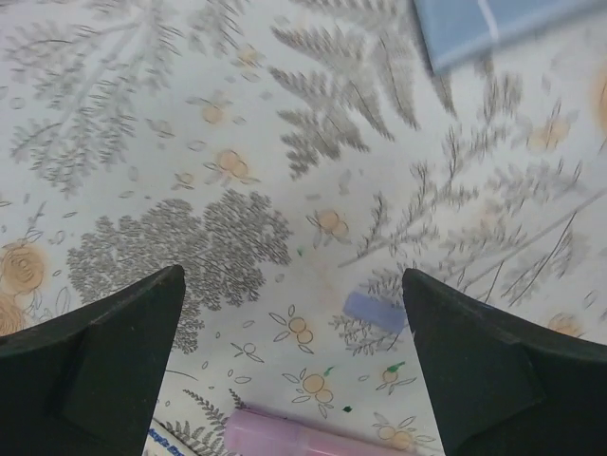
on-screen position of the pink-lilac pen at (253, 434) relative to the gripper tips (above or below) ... below
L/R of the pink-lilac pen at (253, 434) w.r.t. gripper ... left
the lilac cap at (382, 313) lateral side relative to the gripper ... right
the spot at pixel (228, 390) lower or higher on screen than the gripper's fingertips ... lower
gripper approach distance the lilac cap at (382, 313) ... 0.7cm
